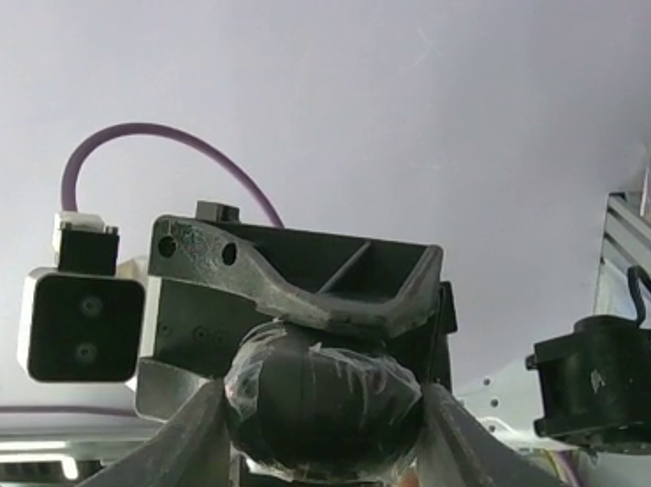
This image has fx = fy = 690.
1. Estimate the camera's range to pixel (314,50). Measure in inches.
27.3 inches.
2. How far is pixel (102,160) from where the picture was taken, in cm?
74.0 centimeters.
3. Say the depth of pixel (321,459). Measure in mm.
128 millimeters.
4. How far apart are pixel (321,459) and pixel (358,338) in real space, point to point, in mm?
48 millimeters.
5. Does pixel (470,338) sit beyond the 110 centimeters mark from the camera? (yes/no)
No.
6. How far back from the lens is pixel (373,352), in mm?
150 millimeters.
